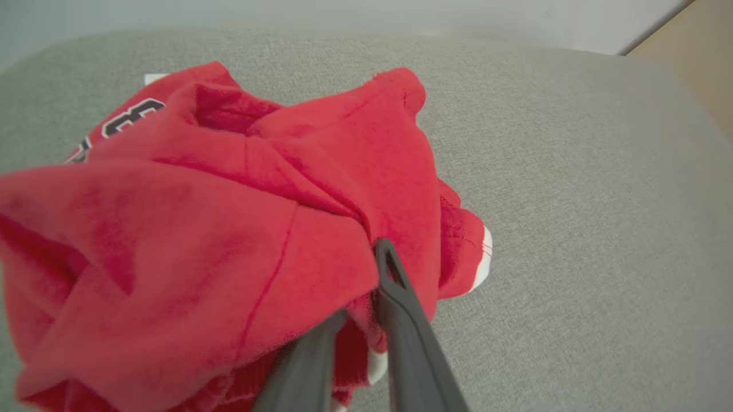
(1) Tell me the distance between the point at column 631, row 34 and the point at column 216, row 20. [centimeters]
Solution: 81.9
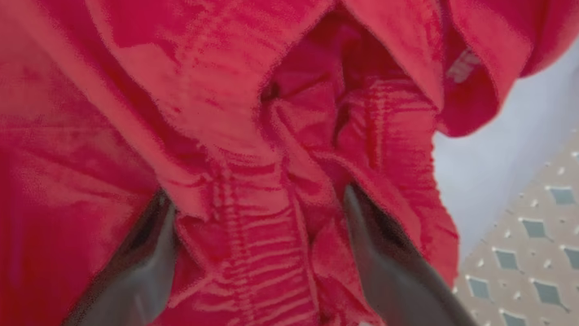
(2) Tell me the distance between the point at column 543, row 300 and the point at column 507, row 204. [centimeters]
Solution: 3.4
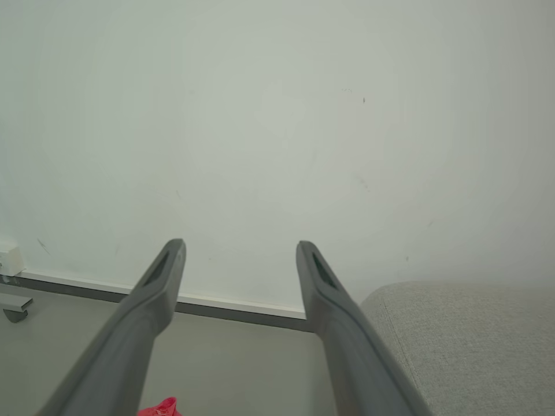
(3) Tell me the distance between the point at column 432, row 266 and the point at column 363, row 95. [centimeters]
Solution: 41.4
